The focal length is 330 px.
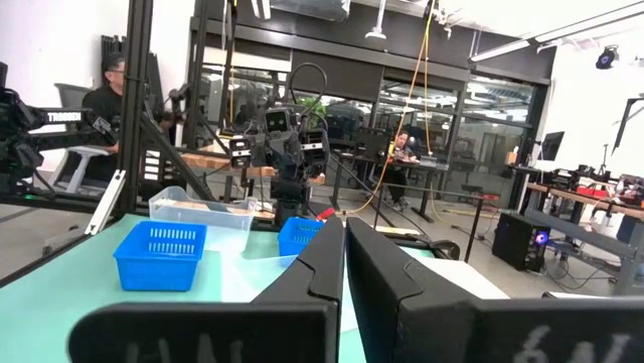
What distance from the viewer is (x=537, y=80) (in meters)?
4.253

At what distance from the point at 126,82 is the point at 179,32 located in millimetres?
3332

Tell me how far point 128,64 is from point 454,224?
3.743 metres

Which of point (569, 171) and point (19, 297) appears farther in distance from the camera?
point (569, 171)

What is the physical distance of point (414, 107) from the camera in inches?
165.61

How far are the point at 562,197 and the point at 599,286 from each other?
0.784 metres

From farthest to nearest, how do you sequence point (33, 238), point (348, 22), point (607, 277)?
point (348, 22), point (607, 277), point (33, 238)

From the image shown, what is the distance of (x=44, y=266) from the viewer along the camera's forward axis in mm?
467

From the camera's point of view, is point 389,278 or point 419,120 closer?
point 389,278

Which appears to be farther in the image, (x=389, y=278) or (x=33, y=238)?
(x=33, y=238)

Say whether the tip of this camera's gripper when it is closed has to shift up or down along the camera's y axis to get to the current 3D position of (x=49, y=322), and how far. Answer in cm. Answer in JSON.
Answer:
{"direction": "down", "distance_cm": 13.9}

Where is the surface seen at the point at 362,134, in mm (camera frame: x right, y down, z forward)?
(486, -527, 3777)

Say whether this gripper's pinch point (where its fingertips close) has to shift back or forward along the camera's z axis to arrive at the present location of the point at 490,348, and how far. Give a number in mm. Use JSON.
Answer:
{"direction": "back", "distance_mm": 72}

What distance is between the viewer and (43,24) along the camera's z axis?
10.032ft

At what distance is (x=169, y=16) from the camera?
11.322 feet

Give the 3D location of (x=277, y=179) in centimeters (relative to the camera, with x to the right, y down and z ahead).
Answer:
(-9.6, -0.2, 73.7)

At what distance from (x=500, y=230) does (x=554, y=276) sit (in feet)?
1.924

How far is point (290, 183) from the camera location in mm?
732

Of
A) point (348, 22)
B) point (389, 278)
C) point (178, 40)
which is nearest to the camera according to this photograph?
point (389, 278)

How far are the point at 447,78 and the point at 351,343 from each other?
437.7cm

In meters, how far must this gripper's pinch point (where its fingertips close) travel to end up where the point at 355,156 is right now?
3.696

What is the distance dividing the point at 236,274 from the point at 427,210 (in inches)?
154.17

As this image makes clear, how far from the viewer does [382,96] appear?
4.145m

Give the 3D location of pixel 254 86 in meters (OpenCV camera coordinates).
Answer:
(-0.823, -1.172, 4.090)

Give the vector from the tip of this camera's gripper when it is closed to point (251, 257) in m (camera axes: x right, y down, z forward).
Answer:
(-0.140, 0.125, 0.505)

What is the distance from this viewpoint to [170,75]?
351.6cm

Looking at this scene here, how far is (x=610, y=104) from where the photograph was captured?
11.716 ft
